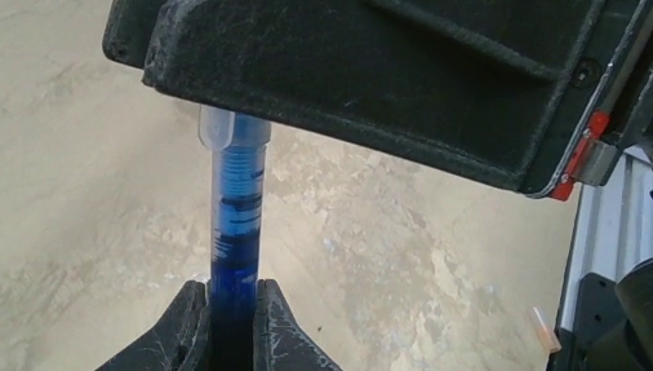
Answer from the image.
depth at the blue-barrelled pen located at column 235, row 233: 10.3cm
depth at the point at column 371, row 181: 56.8cm
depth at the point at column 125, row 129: 53.4cm
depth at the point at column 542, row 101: 11.4cm
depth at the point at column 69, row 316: 40.1cm
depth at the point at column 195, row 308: 11.3cm
